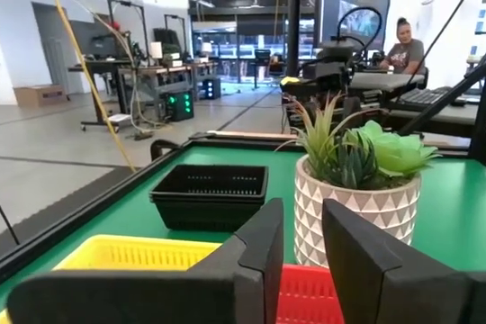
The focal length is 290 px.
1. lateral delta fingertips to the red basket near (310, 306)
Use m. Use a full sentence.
Taken left-right from the claw, the red basket near (310, 306) is located 0.019 meters to the right.
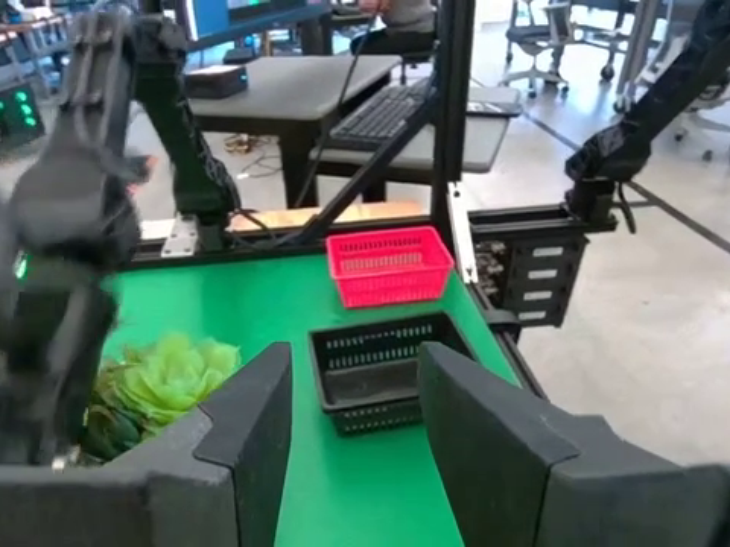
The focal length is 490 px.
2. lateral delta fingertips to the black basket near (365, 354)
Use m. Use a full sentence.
Taken left-right from the claw, the black basket near (365, 354) is located 0.049 meters to the right.
